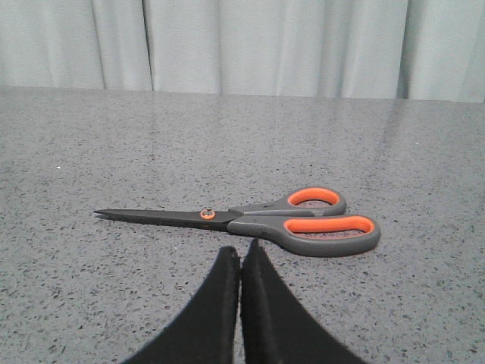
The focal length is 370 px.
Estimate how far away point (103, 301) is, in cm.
20.1
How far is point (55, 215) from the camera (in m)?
0.270
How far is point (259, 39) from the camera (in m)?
0.568
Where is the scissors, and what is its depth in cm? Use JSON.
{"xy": [250, 220], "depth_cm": 25.8}
